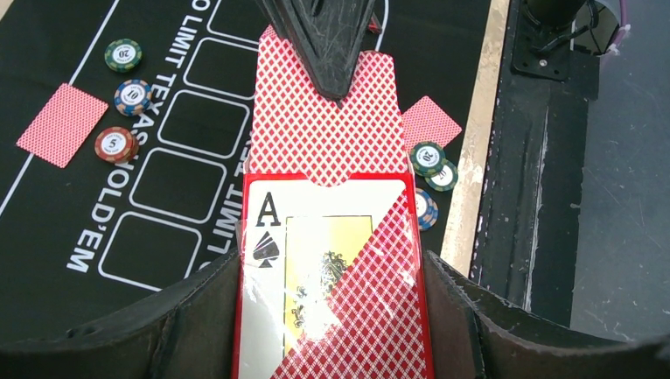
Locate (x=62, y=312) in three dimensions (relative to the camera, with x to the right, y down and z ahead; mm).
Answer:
(-276, 125, 390)

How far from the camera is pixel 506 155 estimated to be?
1.430 ft

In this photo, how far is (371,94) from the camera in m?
0.158

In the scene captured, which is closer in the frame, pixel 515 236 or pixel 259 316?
pixel 259 316

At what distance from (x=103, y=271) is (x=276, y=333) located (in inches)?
14.30

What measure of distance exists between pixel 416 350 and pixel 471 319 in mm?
43

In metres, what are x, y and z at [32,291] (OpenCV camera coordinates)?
(-0.310, 0.105, 0.397)

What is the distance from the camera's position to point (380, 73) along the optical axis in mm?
163

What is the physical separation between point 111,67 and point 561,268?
0.567m

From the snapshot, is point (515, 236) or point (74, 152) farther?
point (74, 152)

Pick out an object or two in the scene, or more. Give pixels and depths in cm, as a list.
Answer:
- card pack (345, 360): 11.6 cm

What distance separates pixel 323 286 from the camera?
0.125 metres

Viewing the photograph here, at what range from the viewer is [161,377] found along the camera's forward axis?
0.243 feet

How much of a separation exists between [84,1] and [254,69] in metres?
0.247

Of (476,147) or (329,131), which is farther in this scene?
(476,147)

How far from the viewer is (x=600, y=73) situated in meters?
0.464

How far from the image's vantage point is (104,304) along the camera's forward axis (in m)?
0.392

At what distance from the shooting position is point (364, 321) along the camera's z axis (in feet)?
0.395
